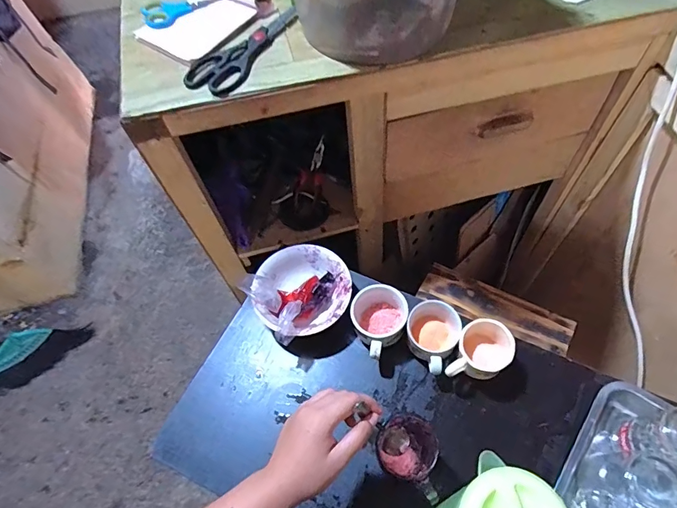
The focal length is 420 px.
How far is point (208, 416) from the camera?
63.8 cm

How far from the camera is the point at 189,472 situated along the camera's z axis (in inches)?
23.38

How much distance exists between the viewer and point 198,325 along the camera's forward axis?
1.458 m

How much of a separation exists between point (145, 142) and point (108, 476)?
1.098m

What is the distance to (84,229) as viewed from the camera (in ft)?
5.711

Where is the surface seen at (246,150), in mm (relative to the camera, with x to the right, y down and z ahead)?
(-161, -182, 778)

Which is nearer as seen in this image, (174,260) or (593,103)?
(593,103)

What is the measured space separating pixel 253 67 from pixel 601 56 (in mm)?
508

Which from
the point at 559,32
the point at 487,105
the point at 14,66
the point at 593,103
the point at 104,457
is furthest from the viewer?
the point at 14,66

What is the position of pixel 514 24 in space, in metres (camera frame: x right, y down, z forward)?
(0.248, -0.320, 0.593)

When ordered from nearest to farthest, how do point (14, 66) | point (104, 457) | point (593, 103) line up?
point (593, 103) → point (104, 457) → point (14, 66)

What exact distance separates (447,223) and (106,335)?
3.869 ft

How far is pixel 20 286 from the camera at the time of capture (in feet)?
4.739

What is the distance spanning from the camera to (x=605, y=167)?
78.7 cm

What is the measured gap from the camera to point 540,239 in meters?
1.043

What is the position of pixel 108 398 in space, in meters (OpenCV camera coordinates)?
(-0.713, 0.455, 1.356)

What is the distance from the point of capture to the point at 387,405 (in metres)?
0.626

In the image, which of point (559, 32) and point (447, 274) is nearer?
point (559, 32)

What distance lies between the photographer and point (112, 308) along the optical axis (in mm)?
1515

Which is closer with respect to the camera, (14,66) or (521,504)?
(521,504)

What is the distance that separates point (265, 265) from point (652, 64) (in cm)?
69.3

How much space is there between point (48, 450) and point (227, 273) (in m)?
0.974

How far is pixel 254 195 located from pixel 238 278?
162 millimetres
